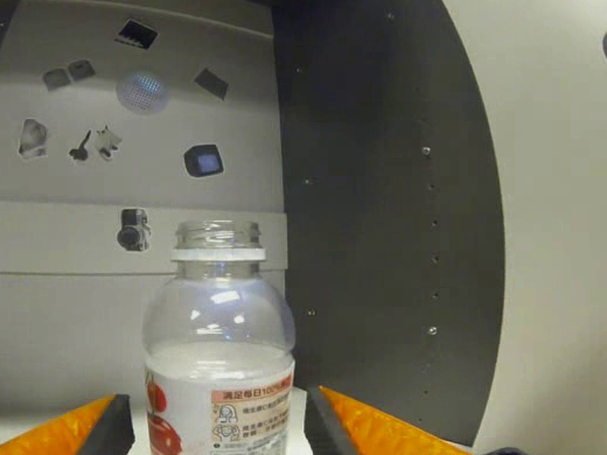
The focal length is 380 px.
From the viewpoint of this photo, point (2, 250) is 25.0 cm away.
The estimated distance from point (370, 331) to point (489, 356) is 12.5 cm.
Along the camera's viewing axis, point (435, 278) is 28.4 cm out.
In camera coordinates, point (370, 331) has a depth of 33.4 cm.
Between point (255, 95) and point (434, 454), the object deeper in the scene is point (255, 95).
Looking through the camera, point (54, 93) is about 30.3 cm away.
